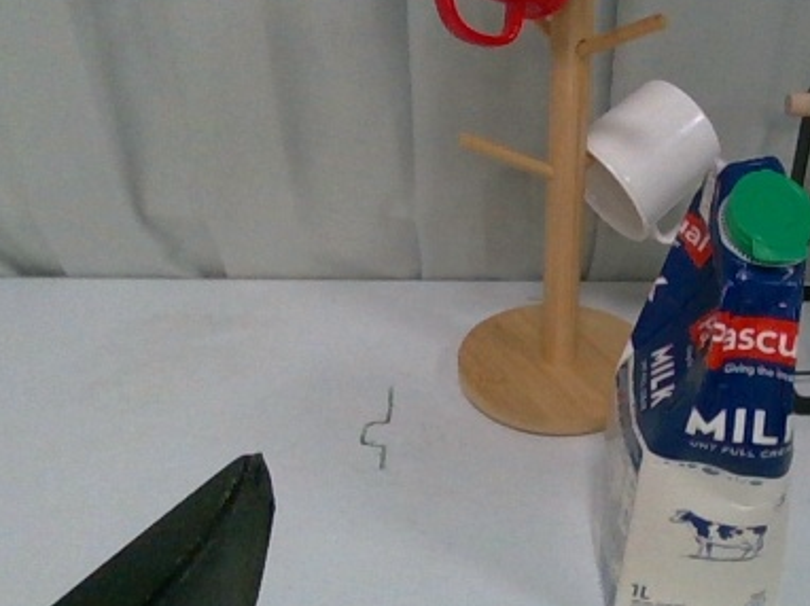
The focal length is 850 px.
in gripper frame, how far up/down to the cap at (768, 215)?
down by 51 mm
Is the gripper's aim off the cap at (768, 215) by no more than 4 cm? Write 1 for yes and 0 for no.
0
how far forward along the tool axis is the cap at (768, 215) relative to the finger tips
179 mm
